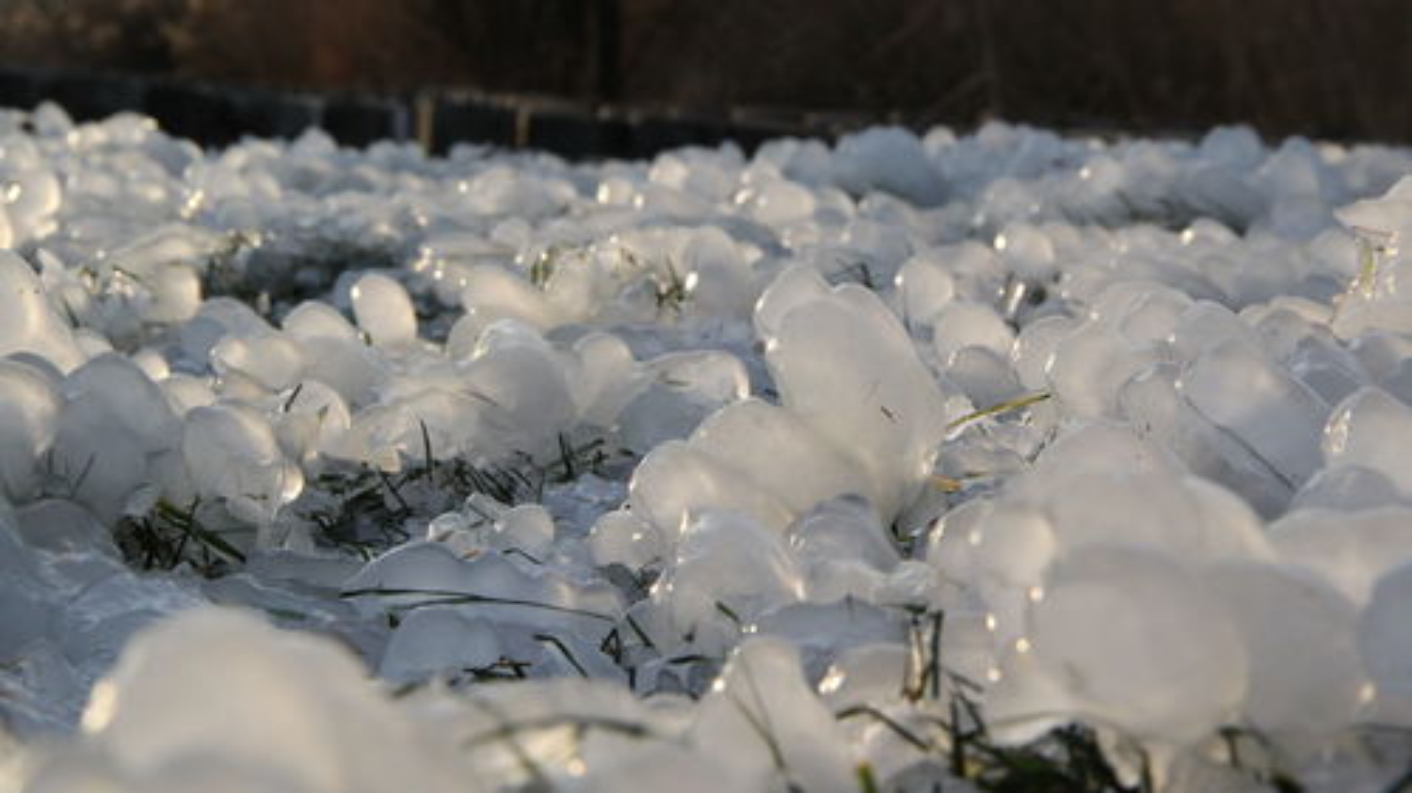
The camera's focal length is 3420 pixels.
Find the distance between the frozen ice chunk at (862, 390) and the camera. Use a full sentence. The frozen ice chunk at (862, 390) appears at a camera distance of 872 mm.
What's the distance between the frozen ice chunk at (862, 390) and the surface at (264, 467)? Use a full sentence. A straight line from the frozen ice chunk at (862, 390) to the surface at (264, 467) would be 177 mm long.
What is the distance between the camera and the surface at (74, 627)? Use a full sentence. Seen from the camera, the surface at (74, 627) lies at a depth of 829 mm.
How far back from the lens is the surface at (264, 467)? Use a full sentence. The camera sees the surface at (264, 467) at a depth of 941 mm.
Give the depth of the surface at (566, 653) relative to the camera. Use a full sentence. In camera coordinates, the surface at (566, 653) has a depth of 799 mm.
